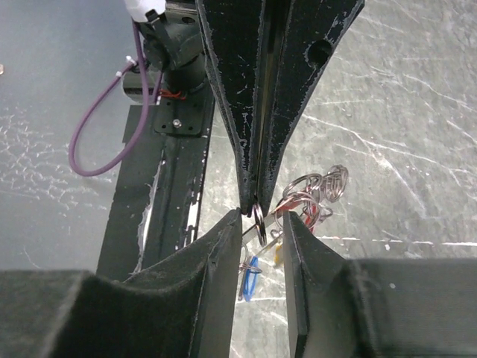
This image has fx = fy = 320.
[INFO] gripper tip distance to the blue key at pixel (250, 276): 28.3 centimetres
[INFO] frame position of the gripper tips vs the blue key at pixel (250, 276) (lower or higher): higher
